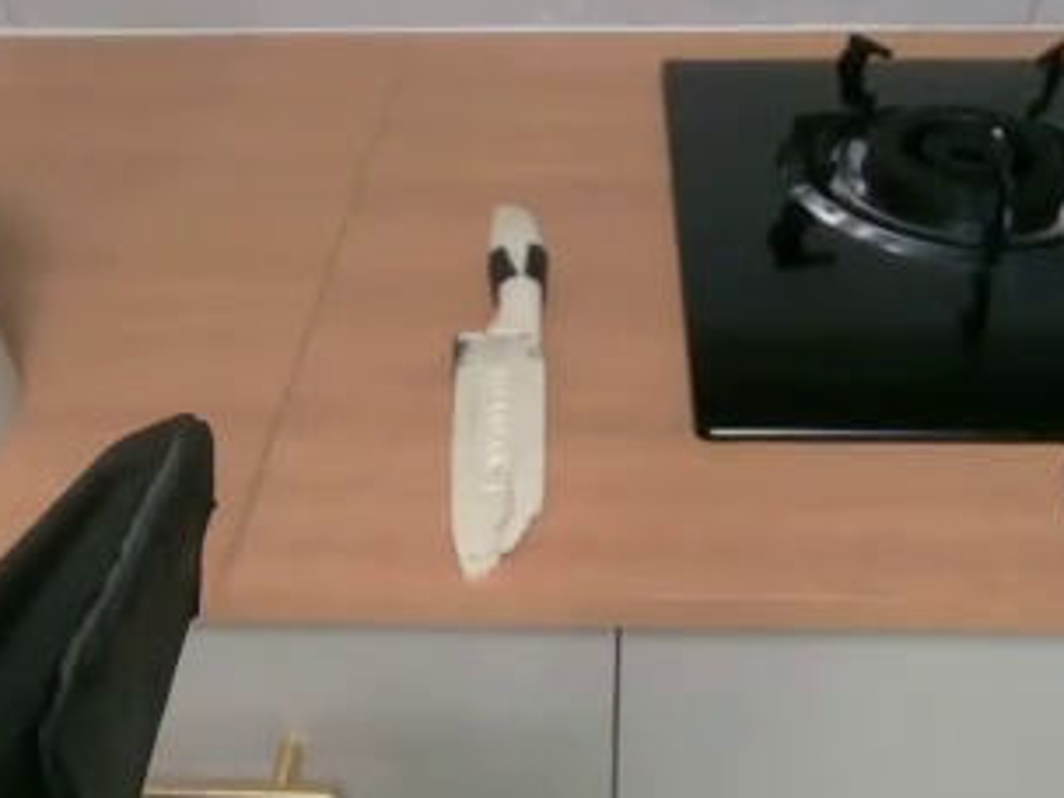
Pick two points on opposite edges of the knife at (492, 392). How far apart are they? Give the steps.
Actual size ≈ 4.4 cm
Edges: (453, 392), (547, 392)
Size in pixels = 547 − 453 = 94 px
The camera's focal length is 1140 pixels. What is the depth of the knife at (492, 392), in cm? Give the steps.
Depth = focal length × actual size / size in pixels = 1140 × 4.4 / 94 = 53.4 cm
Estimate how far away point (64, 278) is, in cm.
61.6
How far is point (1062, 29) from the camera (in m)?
0.89
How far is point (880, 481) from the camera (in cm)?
49.5
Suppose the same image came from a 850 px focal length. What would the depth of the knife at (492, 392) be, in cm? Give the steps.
Depth = focal length × actual size / size in pixels = 850 × 4.4 / 94 = 39.8 cm
